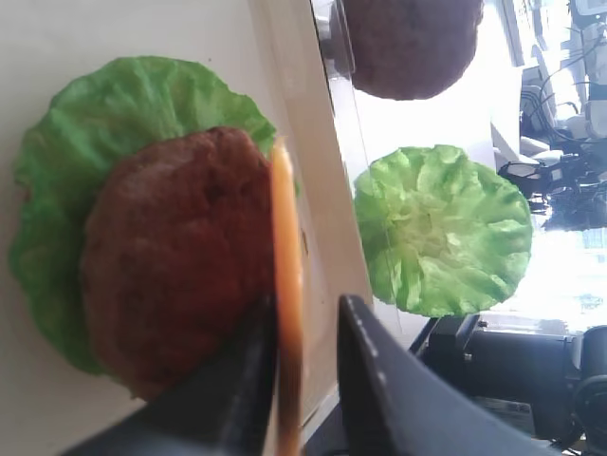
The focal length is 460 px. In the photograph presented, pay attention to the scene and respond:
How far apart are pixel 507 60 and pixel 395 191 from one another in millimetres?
914

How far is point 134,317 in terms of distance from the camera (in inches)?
4.91

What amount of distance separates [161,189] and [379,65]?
19.2 centimetres

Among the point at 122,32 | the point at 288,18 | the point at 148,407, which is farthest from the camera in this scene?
the point at 288,18

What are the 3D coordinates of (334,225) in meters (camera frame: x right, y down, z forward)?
(0.018, 0.011, 0.274)

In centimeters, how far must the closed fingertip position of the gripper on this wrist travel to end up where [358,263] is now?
15.9

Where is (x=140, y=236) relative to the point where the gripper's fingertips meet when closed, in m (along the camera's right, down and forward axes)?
(-0.046, -0.020, 0.008)

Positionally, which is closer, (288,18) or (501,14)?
(288,18)

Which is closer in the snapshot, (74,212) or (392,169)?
(74,212)

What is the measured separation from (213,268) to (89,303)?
0.037 metres

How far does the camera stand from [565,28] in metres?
1.427

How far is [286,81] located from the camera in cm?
25.6

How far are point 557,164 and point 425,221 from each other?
4.233 feet

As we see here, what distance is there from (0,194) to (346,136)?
21.5 centimetres

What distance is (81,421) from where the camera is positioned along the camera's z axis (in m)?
0.065

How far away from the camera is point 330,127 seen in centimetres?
25.8

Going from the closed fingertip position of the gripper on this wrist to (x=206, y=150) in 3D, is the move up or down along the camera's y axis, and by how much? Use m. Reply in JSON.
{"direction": "up", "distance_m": 0.046}

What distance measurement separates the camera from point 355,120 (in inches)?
12.87

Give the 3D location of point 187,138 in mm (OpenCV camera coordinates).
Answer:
(-37, -22, 148)

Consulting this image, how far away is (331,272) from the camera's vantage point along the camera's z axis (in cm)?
28.2

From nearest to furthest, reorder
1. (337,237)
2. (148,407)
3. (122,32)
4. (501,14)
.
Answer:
(148,407), (122,32), (337,237), (501,14)

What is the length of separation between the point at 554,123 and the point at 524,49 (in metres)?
0.555

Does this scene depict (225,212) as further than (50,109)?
Yes

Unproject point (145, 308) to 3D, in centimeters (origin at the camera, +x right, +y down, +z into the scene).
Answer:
(-4.3, 2.7, 12.7)

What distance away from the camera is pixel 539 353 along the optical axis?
44.6 centimetres

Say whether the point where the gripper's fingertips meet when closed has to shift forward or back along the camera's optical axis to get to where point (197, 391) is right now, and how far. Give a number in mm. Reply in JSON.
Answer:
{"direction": "back", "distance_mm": 50}

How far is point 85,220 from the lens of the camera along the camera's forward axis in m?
0.133
